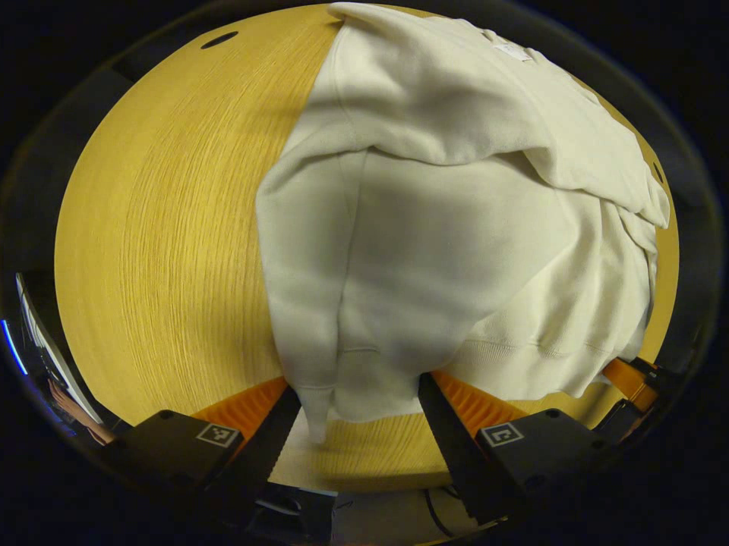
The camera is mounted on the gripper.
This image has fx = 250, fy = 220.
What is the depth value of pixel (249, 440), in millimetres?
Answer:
63 mm
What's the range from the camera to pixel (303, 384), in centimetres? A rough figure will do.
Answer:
13 cm
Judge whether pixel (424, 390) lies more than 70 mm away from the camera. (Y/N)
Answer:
Y
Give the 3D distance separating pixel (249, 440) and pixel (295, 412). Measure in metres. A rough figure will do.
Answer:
0.07 m
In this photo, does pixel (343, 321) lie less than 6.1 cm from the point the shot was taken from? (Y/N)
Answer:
N
